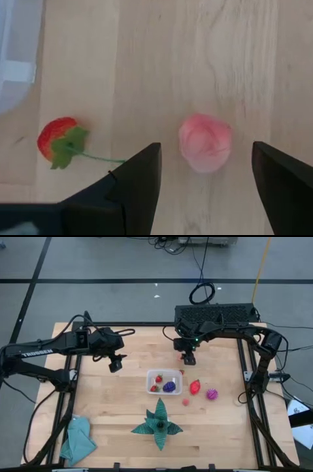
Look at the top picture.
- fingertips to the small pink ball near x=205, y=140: 1.3 centimeters
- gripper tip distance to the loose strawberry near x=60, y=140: 8.0 centimeters
